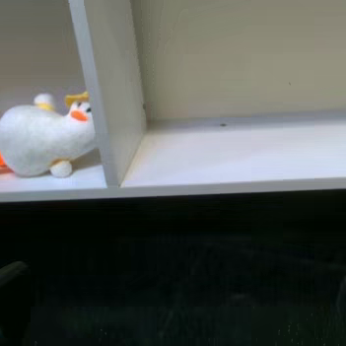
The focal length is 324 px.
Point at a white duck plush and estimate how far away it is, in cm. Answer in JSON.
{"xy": [46, 139], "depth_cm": 32.7}
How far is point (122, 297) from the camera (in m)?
0.31
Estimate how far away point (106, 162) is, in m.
0.31
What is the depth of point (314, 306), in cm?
28.2
